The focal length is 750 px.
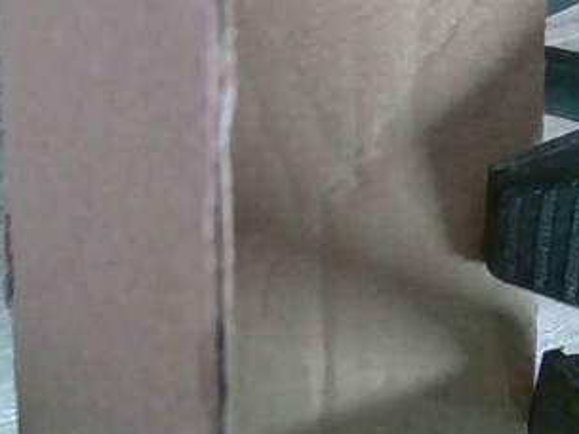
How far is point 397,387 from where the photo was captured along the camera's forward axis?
0.090 meters

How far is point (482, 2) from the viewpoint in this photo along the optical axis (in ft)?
0.282

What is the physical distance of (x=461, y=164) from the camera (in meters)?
0.089

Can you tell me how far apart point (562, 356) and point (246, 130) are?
48mm

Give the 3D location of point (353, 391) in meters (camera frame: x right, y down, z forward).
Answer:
(0.007, 0.019, 0.087)

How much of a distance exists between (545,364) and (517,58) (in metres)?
0.038

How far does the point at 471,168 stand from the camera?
0.089 m

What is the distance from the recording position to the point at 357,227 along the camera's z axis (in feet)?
0.270

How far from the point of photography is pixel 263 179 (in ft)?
0.248

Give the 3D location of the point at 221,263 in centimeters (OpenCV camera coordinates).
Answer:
(-0.7, 0.5, 7.6)

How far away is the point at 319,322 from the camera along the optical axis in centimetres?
8.2

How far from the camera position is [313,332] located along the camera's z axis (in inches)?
3.23

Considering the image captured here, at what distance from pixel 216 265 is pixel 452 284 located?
3.1cm

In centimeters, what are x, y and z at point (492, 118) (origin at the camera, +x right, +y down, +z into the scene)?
(2.4, -1.2, 9.0)

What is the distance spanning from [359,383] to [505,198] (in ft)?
0.088

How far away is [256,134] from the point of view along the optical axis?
0.244 ft
